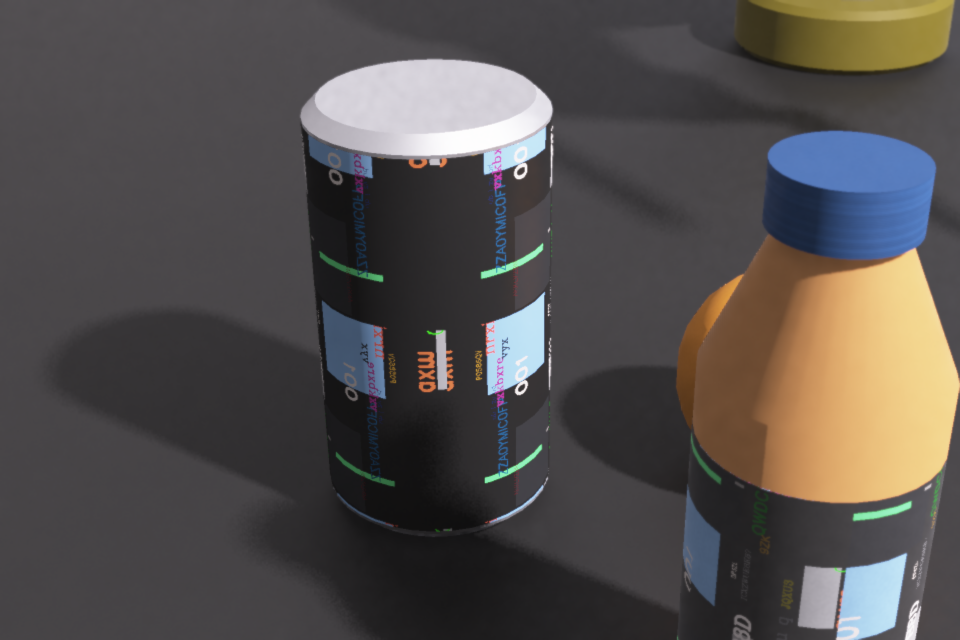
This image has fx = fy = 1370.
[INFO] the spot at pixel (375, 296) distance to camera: 35.2 centimeters.
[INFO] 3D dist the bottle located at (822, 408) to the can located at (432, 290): 12.5 centimeters.
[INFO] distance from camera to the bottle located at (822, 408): 25.0 centimeters.
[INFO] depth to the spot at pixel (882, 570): 26.7 centimeters.
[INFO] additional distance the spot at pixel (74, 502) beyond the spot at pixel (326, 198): 5.9 centimeters.
